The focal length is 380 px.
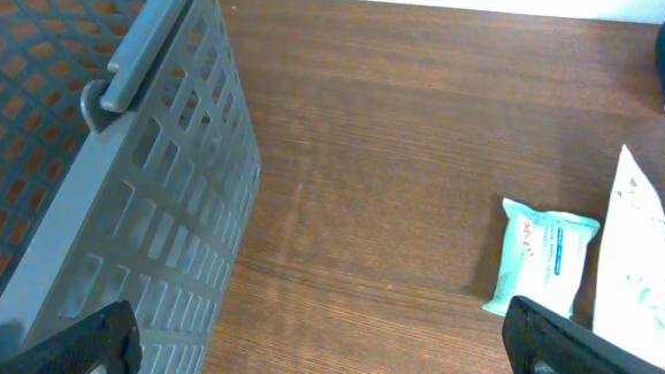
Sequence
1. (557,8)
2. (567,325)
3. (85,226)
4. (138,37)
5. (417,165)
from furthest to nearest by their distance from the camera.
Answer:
(557,8) > (417,165) > (138,37) > (85,226) > (567,325)

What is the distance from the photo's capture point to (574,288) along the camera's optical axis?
13.03 inches

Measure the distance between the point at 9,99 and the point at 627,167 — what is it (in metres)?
0.592

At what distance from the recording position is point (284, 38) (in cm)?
54.1

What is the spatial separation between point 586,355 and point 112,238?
0.594 feet

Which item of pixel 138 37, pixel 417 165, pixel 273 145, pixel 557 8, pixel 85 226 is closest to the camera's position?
pixel 85 226

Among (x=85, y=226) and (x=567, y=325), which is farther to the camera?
(x=85, y=226)

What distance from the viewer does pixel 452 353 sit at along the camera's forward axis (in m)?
0.345

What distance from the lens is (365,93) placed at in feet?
1.587

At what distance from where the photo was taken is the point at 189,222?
257mm

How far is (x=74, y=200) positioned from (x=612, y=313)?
39.1 cm

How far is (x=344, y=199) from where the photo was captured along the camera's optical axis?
0.422m

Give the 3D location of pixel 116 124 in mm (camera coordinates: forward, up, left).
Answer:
(151, 26, 89)

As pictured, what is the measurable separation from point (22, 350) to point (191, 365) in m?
0.230

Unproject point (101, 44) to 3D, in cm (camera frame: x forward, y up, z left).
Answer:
(35.8, 14.0, 22.7)

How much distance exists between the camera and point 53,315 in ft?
0.425

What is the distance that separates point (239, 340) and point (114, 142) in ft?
0.917

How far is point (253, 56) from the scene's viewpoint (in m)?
0.532

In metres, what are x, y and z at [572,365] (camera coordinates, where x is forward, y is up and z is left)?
(0.071, -0.034, -0.046)

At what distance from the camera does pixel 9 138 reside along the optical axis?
0.355 metres

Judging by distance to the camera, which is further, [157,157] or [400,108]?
[400,108]

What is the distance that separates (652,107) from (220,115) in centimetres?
47.7

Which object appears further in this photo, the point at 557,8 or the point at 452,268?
the point at 557,8
